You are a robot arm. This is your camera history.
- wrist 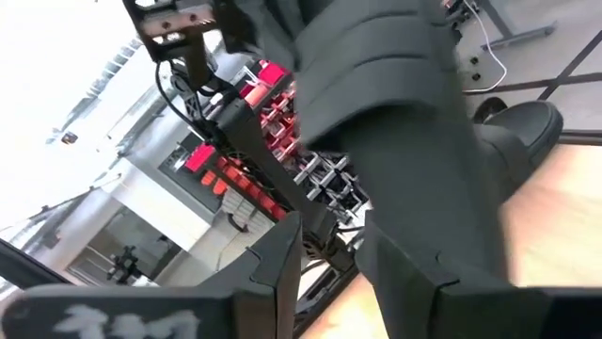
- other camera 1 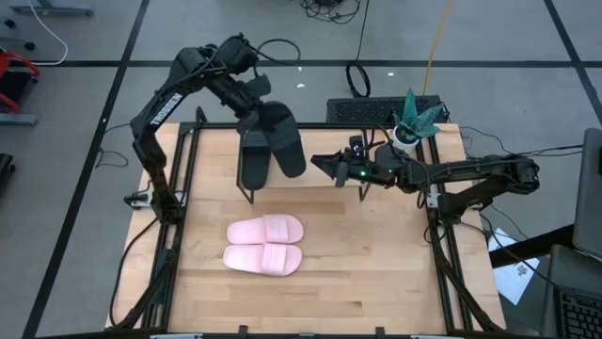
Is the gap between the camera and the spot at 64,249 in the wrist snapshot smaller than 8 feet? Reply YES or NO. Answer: NO
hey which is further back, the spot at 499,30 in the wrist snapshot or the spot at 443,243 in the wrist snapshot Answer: The spot at 499,30 in the wrist snapshot is the farther one.
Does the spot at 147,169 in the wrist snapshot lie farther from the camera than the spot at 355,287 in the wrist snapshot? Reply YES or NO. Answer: YES
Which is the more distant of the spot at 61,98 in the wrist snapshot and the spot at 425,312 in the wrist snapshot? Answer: That would be the spot at 61,98 in the wrist snapshot.
